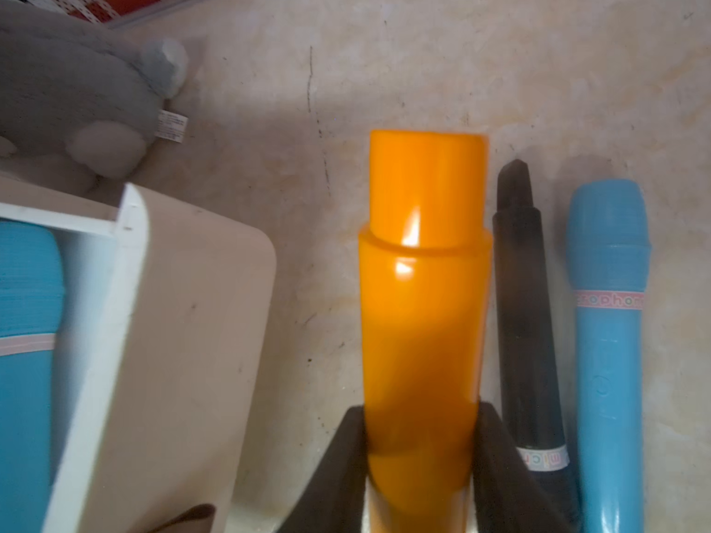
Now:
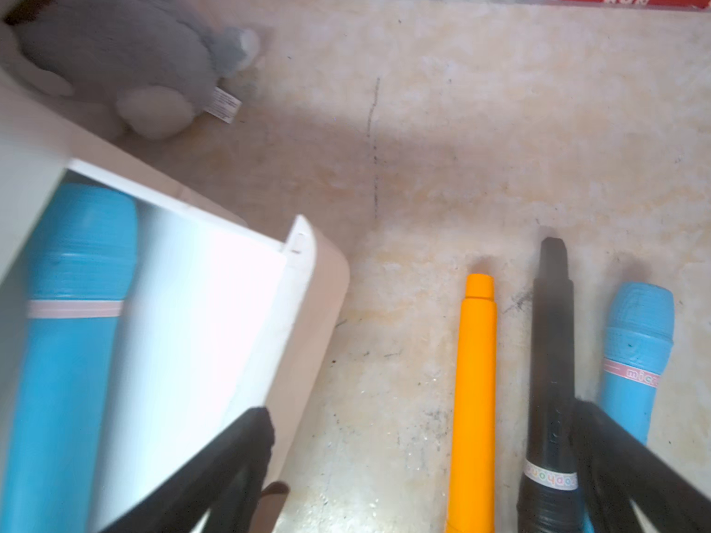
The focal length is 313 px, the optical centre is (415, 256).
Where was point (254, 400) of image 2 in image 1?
[99, 412]
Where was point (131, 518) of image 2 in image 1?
on the gripper
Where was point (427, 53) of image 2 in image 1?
[357, 2]
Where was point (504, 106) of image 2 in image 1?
[451, 28]
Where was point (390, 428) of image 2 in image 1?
hidden
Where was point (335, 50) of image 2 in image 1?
[265, 35]
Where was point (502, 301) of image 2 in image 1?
hidden
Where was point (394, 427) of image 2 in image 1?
hidden
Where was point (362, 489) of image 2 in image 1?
hidden
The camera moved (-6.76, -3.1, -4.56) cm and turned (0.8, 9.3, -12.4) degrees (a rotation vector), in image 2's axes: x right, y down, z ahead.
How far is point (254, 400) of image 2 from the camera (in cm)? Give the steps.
In image 1: (99, 412)
Lens distortion: small, but non-square pixels can throw off triangulation
Estimated depth: about 13.3 cm
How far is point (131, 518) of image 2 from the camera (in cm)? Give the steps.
In image 1: it moves with the camera, so can't triangulate
Estimated depth: about 5.7 cm
